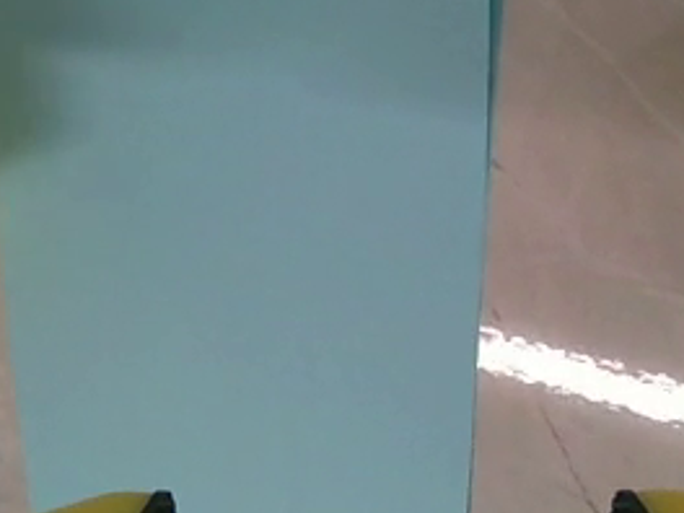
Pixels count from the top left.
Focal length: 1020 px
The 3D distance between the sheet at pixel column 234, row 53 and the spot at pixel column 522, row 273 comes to 5.0 centimetres.
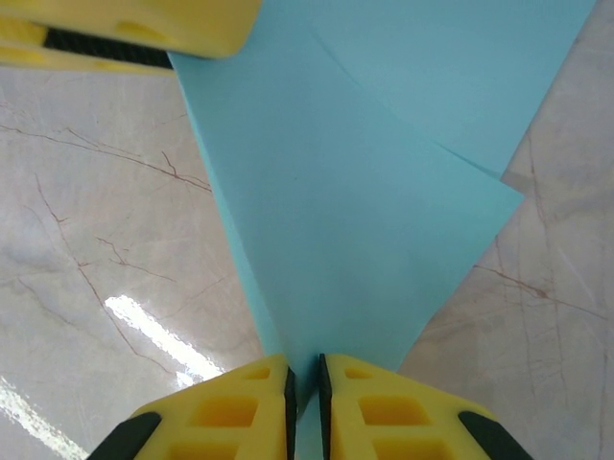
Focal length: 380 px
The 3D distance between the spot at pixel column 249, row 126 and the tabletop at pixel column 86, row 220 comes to 5.5 centimetres.
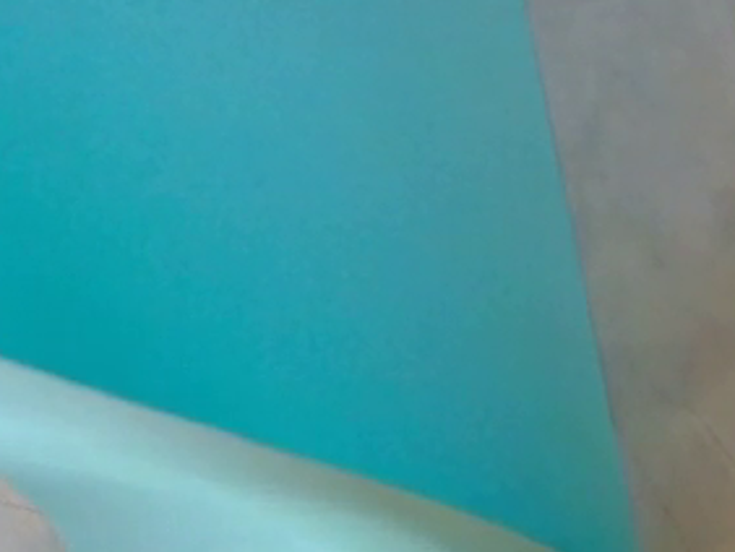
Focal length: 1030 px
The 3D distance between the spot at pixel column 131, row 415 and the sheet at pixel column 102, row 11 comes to 4.6 centimetres.
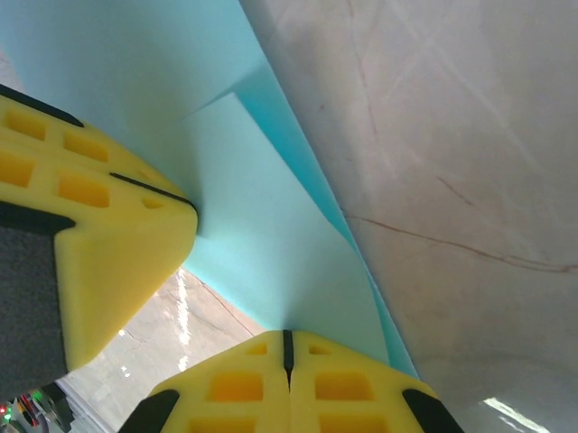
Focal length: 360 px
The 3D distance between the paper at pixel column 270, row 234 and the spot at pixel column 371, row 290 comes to 2.5 centimetres.
